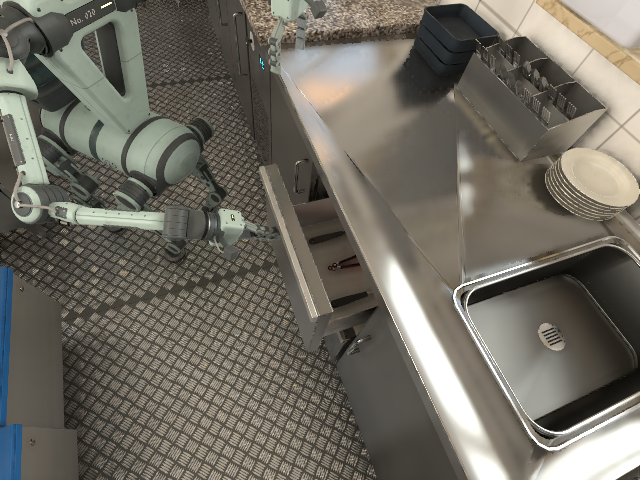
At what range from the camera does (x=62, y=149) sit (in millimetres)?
1195

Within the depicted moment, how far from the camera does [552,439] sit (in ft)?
1.88

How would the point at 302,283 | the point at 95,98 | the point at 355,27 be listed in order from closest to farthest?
the point at 302,283 < the point at 95,98 < the point at 355,27

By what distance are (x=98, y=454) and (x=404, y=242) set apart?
1.29m

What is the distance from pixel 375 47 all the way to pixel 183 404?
1487 millimetres

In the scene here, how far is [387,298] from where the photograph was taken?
0.67 meters

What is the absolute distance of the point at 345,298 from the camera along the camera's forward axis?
1.02 meters

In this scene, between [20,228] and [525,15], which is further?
[20,228]

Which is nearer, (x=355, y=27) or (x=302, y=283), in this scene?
(x=302, y=283)

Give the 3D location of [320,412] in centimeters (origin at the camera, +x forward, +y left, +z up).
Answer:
(131.8, -0.2, -68.0)

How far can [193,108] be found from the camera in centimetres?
213.5

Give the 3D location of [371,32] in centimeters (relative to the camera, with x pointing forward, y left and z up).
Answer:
(118.4, -18.3, 73.5)

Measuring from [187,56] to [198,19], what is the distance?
516mm

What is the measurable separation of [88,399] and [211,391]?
1.467ft

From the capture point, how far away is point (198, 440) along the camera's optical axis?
1226 millimetres

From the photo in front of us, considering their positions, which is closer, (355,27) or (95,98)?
(95,98)

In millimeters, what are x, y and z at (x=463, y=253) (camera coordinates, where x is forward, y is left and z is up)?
(751, -323, -30)

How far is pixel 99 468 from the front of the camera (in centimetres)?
115.4

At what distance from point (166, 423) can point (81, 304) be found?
2.086 feet

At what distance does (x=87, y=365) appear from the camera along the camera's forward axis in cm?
131.4

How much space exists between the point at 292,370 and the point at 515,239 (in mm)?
992

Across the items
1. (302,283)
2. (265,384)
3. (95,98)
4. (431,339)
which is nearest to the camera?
(431,339)

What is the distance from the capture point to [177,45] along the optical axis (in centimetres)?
246.3
